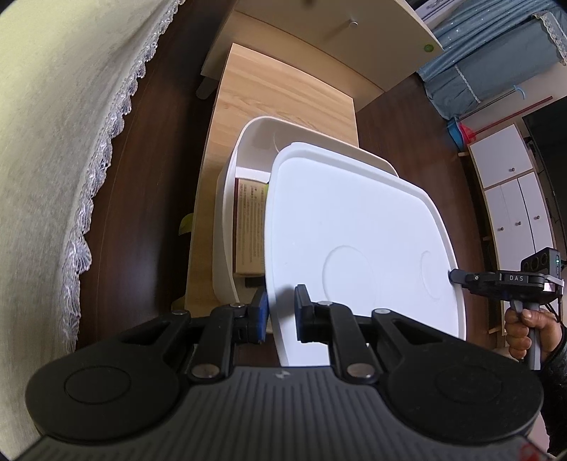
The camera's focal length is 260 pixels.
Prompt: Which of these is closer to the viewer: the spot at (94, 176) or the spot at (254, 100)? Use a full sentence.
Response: Of the spot at (94, 176) and the spot at (254, 100), the lower depth value goes to the spot at (94, 176).

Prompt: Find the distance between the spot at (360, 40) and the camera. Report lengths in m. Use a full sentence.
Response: In camera coordinates, the spot at (360, 40) has a depth of 0.41 m.

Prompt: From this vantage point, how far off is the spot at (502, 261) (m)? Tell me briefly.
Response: The depth of the spot at (502, 261) is 1.27 m.

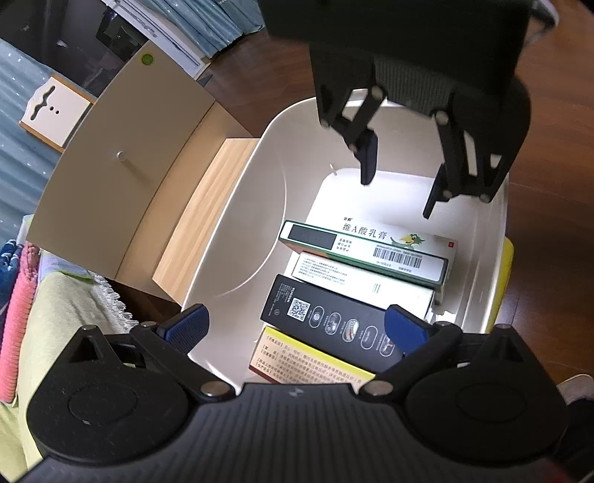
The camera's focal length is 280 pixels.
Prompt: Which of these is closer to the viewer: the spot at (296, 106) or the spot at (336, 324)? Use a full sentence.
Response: Of the spot at (296, 106) and the spot at (336, 324), the lower depth value goes to the spot at (336, 324).

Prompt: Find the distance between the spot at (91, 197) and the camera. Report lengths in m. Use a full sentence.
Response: In camera coordinates, the spot at (91, 197) has a depth of 0.36 m.

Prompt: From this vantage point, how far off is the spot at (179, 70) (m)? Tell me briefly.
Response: The depth of the spot at (179, 70) is 0.40 m.

